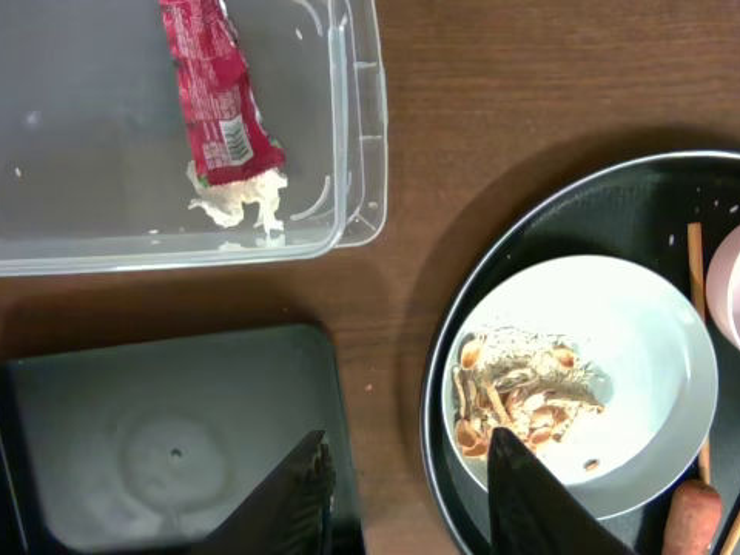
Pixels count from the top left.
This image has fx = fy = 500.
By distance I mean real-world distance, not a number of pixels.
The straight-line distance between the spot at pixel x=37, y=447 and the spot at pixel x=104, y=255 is 15.1 cm.
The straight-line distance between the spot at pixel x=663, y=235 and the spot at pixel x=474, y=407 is 17.6 cm.
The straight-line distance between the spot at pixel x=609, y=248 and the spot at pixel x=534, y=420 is 12.8 cm.
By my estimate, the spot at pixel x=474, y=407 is 33.5 cm from the camera.
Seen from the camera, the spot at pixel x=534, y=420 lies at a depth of 32.9 cm.
